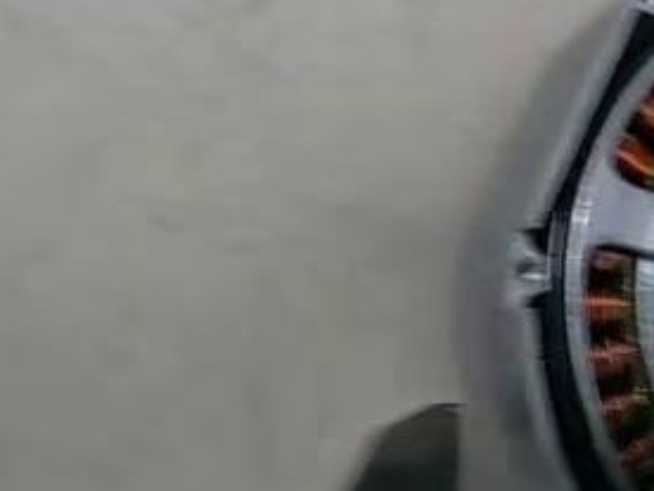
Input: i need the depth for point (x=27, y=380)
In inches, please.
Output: approx. 4.2in
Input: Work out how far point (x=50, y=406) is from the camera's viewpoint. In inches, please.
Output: approx. 4.2in
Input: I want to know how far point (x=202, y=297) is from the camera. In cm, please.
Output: approx. 11.2cm
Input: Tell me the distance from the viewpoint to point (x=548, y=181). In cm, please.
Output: approx. 9.9cm
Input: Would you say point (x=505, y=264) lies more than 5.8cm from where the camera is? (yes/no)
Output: yes
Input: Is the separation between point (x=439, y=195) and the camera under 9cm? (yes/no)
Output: no
